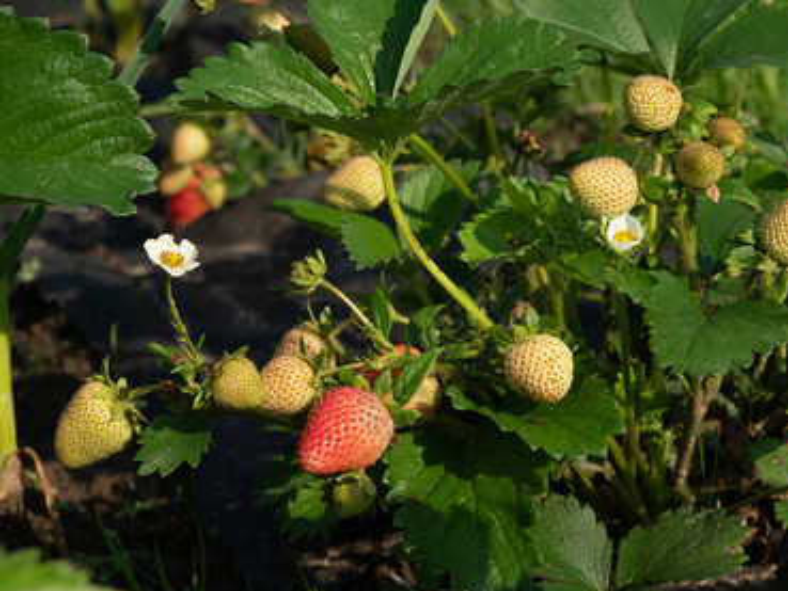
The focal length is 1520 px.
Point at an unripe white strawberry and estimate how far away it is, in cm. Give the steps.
Location: (92, 427)
Edge pixels: (67, 466), (114, 393)
Size in pixels = sqrt((114 - 67)^2 + (466 - 393)^2) = 87 px
Real size ≈ 3.2 cm
Depth = focal length * real size / size in pixels = 1520 * 3.2 / 87 = 55.9 cm
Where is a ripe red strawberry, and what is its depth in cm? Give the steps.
Location: (344, 432)
Edge pixels: (302, 466), (381, 402)
Size in pixels = sqrt((381 - 302)^2 + (466 - 402)^2) = 102 px
Real size ≈ 3.5 cm
Depth = focal length * real size / size in pixels = 1520 * 3.5 / 102 = 52.2 cm
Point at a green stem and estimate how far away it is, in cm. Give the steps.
Location: (423, 254)
Edge pixels: (374, 156), (483, 329)
Size in pixels = sqrt((483 - 374)^2 + (329 - 156)^2) = 204 px
Real size ≈ 7.5 cm
Depth = focal length * real size / size in pixels = 1520 * 7.5 / 204 = 55.9 cm
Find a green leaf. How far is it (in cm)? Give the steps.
Location: (272, 88)
Edge pixels: (191, 71), (368, 124)
Size in pixels = sqrt((368 - 191)^2 + (124 - 71)^2) = 185 px
Real size ≈ 6.7 cm
Depth = focal length * real size / size in pixels = 1520 * 6.7 / 185 = 55.0 cm
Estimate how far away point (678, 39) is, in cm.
59.8
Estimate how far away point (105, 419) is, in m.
0.56
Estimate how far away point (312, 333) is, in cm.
57.3
